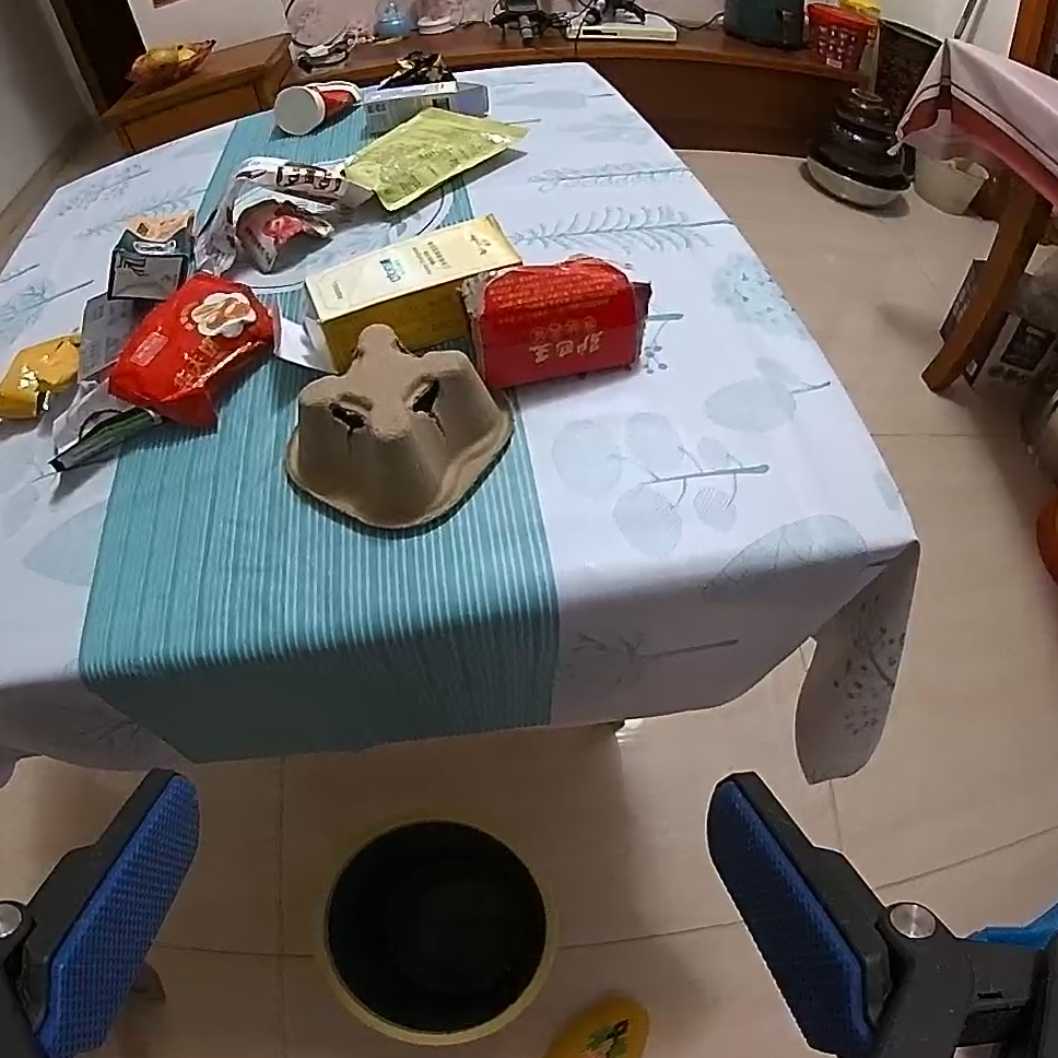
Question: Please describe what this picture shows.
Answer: A gripper with two blue-padded fingers faces a table with a patterned white cloth and a teal runner, on which assorted packets, boxes and a moulded pulp tray are scattered, with an open bin on the floor below.

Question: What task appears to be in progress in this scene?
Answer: Clearing discarded packaging from a table

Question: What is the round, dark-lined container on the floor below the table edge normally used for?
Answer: Holding rubbish

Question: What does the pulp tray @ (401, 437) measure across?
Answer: 99 millimetres.

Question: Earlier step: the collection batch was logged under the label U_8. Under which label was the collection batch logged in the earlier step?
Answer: The collection batch was logged under the label U_8.

